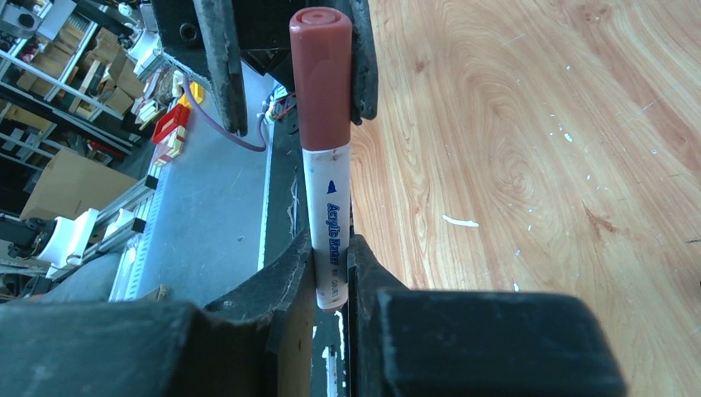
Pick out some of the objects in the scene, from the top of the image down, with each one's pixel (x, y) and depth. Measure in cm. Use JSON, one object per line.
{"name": "cardboard box", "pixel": [106, 45], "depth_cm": 375.4}
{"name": "cardboard box", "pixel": [52, 63], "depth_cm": 357.7}
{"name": "cardboard box", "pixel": [121, 69], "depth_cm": 367.3}
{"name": "cardboard box", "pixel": [27, 79], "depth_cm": 353.6}
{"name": "cardboard box", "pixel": [117, 99], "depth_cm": 380.5}
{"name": "cardboard box", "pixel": [16, 112], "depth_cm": 384.0}
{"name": "red box", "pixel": [178, 116], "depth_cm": 82.7}
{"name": "cardboard box", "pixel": [70, 184], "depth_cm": 300.6}

